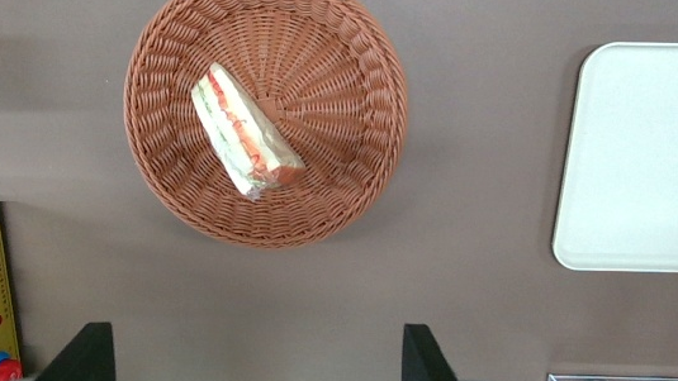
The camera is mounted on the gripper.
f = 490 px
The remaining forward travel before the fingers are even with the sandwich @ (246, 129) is 31 cm.
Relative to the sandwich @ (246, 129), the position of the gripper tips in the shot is lower.
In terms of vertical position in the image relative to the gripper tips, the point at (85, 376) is further down.
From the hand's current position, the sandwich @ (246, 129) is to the left.
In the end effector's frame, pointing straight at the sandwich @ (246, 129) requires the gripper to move up.
